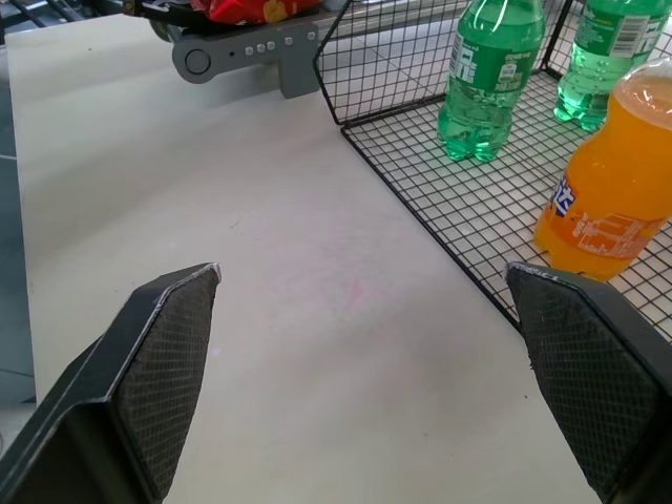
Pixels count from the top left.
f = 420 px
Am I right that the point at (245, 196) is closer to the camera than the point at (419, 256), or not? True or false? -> false
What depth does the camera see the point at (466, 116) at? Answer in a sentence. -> The depth of the point at (466, 116) is 13.0 inches.
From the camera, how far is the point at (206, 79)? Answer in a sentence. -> The estimated depth of the point at (206, 79) from the camera is 14.6 inches.
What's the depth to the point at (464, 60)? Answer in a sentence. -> The distance from the camera to the point at (464, 60) comes out to 11.7 inches.
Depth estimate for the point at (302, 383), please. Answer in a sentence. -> From the lens, the point at (302, 383) is about 9.5 inches away.
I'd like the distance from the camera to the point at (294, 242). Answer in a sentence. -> The point at (294, 242) has a depth from the camera of 12.4 inches.
